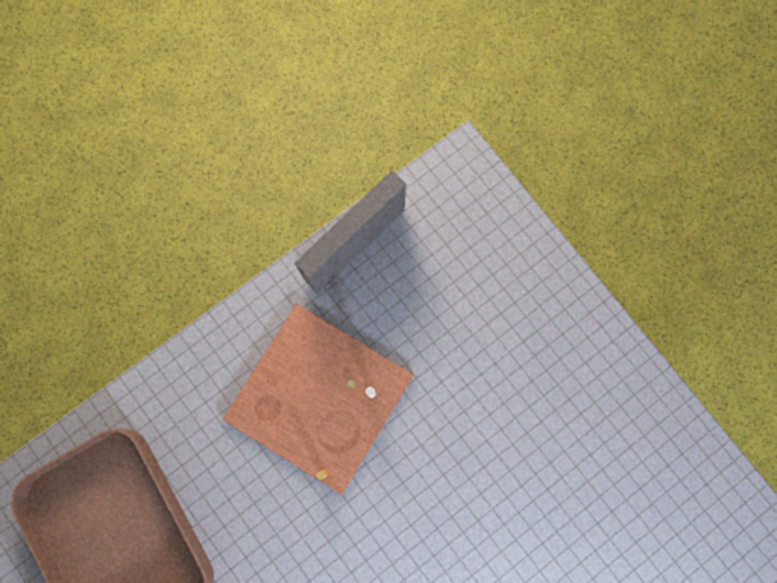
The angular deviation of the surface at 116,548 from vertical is 90°.
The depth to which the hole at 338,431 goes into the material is 0.4 cm.
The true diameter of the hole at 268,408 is 3.1 cm.
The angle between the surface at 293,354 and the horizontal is 0°.
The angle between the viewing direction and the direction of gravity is 10°.
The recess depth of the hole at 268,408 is 0.6 cm.
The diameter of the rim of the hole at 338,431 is 5.0 cm.
